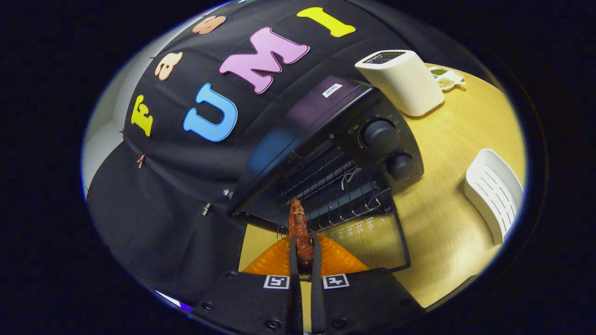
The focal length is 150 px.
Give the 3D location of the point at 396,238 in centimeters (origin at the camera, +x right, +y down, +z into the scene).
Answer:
(14.5, 11.5, 18.2)

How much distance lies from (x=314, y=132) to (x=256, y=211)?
0.767 ft

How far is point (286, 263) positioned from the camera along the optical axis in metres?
0.086

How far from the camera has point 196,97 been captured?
1.788 feet

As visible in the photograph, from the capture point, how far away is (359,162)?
0.538 ft

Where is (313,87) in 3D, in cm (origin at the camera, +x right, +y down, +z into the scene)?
(4.6, -42.9, 56.0)

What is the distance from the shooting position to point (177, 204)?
0.783 metres

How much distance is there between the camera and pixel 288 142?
17.9cm

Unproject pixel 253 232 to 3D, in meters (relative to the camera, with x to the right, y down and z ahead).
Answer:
(-0.201, 0.274, 0.556)

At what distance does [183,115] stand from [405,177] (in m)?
0.987

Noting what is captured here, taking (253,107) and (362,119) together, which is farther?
(253,107)

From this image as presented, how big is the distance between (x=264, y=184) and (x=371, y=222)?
193 millimetres

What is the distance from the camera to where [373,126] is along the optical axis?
5.02 inches

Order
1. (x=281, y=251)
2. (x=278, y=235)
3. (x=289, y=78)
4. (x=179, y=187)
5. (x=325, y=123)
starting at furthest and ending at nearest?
(x=179, y=187), (x=289, y=78), (x=278, y=235), (x=325, y=123), (x=281, y=251)

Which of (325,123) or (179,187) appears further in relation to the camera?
(179,187)

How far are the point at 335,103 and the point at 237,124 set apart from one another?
2.206ft

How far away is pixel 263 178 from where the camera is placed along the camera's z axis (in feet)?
0.624

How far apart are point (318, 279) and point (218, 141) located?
2.787 ft

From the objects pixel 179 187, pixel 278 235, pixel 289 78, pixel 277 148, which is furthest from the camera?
pixel 179 187

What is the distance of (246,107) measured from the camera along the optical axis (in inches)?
24.40

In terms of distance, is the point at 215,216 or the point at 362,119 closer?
the point at 362,119

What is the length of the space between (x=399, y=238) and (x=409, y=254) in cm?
3.8

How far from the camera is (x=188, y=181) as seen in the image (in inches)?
33.44
